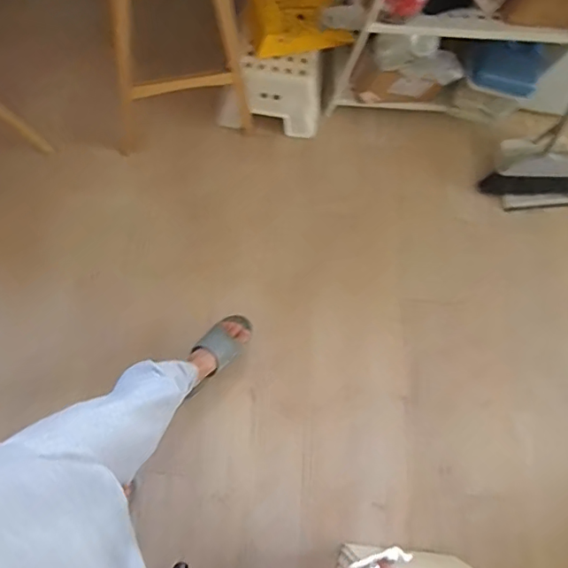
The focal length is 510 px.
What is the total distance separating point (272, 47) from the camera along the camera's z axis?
1.515 meters

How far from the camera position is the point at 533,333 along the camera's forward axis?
1.789 m

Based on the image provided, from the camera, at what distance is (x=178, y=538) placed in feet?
4.704

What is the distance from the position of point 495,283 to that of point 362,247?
1.449 ft

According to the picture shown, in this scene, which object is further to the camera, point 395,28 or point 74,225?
point 74,225

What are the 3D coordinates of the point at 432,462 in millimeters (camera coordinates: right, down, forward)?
(406, 496, 1603)

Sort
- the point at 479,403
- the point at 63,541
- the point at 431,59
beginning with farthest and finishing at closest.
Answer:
the point at 479,403, the point at 431,59, the point at 63,541

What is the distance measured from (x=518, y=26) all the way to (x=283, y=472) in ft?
4.528

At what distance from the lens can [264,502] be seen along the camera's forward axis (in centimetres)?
149.9

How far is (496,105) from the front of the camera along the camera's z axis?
5.320 feet

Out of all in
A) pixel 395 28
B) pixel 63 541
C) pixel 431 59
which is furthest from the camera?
pixel 431 59

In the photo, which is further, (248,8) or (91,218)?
(91,218)

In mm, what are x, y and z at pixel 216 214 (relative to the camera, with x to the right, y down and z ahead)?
(-237, -242, 1723)

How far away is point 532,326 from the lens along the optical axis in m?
1.791

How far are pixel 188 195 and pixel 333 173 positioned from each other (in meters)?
0.510

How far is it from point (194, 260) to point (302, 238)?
1.212 ft

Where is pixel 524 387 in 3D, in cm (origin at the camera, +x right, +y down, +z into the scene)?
(71.3, 30.0, 173.0)

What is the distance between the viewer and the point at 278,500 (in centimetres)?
150.5

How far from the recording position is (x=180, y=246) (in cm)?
170.8

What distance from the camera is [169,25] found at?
1.548m

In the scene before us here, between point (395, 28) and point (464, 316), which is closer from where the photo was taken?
point (395, 28)

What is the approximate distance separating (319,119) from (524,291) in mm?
873

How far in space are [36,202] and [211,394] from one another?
868 millimetres
